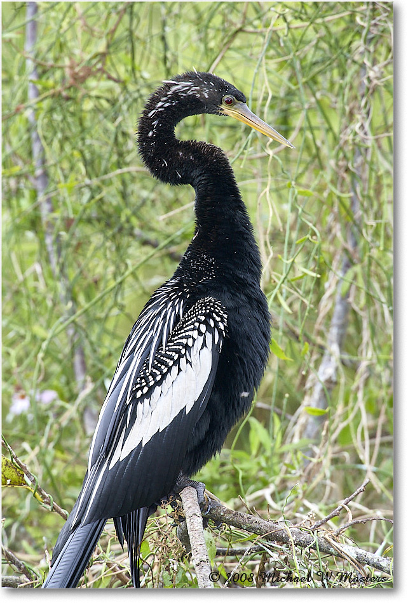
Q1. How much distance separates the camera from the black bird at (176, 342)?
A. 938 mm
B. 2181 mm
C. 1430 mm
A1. A. 938 mm

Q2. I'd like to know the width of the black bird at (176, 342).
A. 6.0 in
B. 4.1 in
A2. A. 6.0 in

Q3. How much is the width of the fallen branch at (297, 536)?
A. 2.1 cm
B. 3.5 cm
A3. A. 2.1 cm

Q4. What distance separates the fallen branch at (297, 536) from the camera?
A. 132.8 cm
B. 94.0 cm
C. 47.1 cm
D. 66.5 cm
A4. B. 94.0 cm

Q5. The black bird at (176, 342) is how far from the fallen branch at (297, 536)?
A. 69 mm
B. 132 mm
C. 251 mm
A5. C. 251 mm

